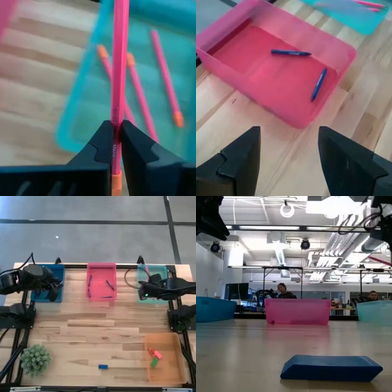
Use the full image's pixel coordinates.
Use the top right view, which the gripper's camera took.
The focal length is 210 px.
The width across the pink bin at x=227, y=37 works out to 10.6 inches.
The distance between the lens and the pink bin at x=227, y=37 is 17.9 inches.
